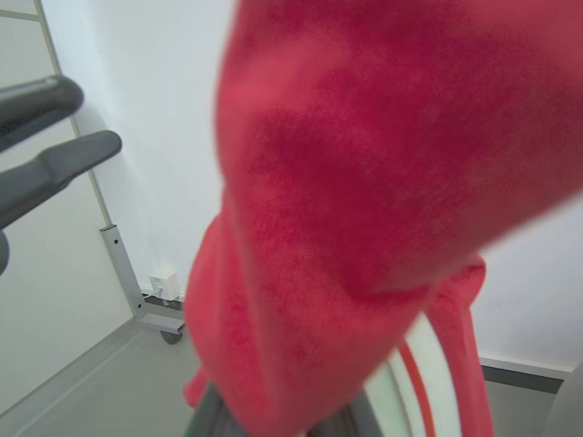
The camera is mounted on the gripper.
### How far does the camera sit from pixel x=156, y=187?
about 89.5 cm

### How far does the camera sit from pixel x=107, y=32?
about 77.4 cm

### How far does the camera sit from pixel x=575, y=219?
about 47.3 cm

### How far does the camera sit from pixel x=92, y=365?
about 79.9 cm

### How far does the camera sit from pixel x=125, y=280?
about 87.1 cm

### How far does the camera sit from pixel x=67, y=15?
about 81.2 cm

